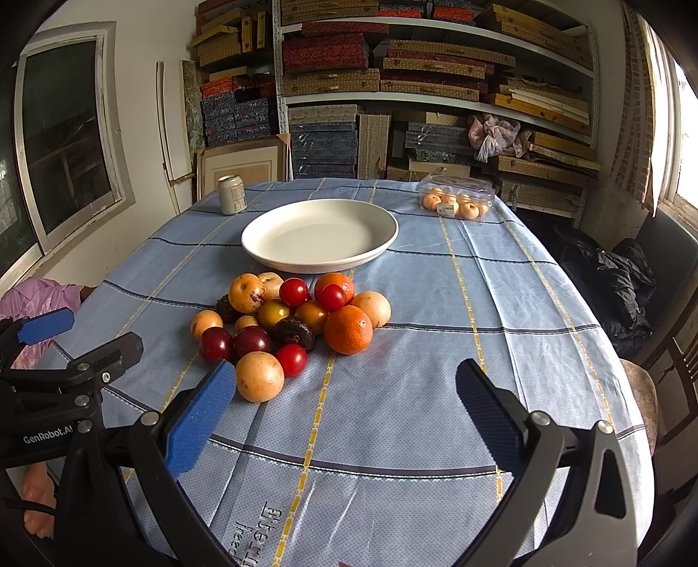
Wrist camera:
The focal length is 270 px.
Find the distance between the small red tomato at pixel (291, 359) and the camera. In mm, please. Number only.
237
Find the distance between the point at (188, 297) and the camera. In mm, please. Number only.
349
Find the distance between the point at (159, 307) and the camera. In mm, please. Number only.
330
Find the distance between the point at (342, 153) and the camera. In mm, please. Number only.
1401
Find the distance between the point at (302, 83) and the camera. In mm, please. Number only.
1139
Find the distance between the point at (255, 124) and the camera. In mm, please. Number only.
1386
